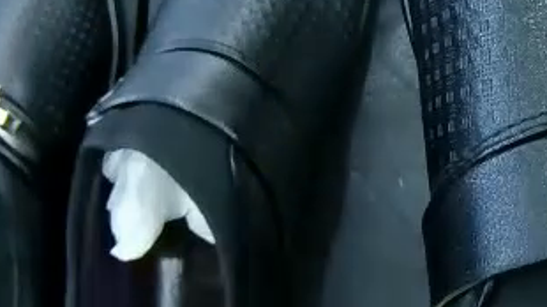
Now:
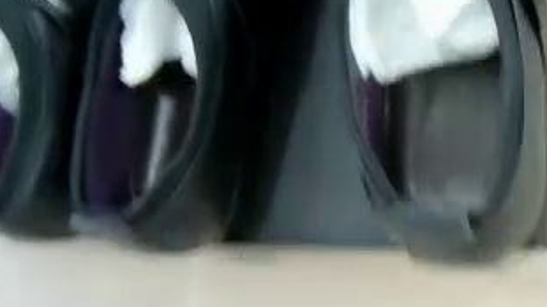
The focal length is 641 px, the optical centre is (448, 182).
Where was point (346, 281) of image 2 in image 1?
out of view
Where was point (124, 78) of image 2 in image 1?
[116, 254]
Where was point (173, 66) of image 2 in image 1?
[176, 224]
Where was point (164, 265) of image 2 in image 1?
out of view
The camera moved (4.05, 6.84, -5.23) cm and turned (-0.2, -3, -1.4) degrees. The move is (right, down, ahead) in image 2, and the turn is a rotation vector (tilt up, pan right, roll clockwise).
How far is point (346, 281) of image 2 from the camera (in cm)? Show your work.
Match in image 1: out of view, so can't triangulate
Depth ~ 37.1 cm
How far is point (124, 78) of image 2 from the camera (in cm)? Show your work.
Match in image 1: (116, 254)
Lens distortion: too large to triangulate
Depth ~ 26.5 cm
